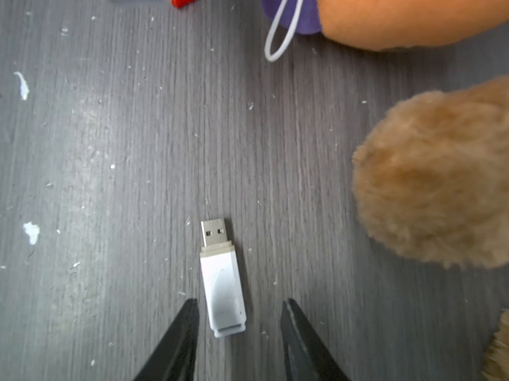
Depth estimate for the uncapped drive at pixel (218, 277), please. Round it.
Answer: approximately 4 in
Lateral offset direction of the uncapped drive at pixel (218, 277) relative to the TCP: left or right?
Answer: left
